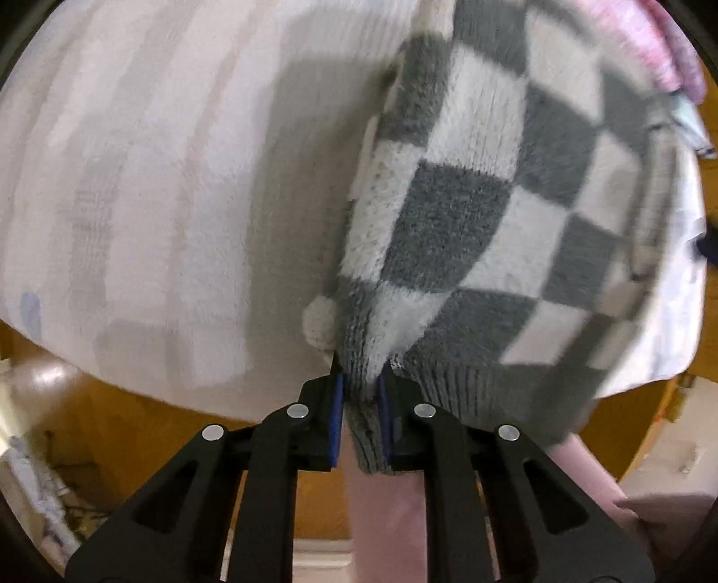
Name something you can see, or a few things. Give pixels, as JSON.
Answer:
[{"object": "white bedspread", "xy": [148, 189]}, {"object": "checkered sweater", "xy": [485, 215]}]

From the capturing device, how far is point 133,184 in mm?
127
